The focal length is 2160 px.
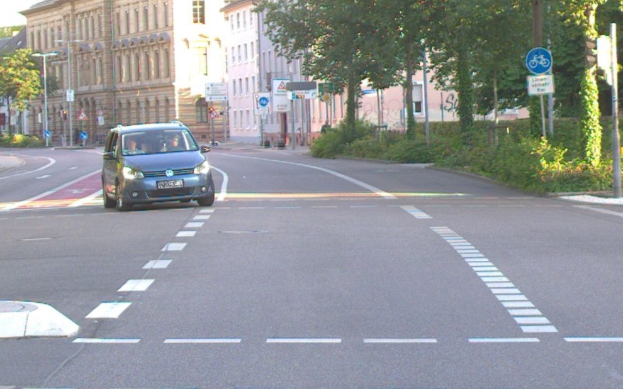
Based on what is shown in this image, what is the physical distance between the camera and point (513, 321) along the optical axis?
16.8 meters

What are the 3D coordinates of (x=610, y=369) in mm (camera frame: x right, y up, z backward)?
(1861, -1084, -13421)

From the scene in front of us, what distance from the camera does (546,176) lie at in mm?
46942

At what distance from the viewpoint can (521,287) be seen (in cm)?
1989

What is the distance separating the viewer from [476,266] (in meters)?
22.5

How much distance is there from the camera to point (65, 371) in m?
13.4

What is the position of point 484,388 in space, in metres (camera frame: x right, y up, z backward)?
(1.00, -1.12, -12.46)

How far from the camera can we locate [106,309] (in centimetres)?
1807

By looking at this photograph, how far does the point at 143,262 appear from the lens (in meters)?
24.0

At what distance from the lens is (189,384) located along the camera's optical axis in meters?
12.8

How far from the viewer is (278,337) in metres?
15.6

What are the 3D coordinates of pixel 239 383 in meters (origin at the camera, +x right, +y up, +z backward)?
(-0.42, -1.11, -12.79)
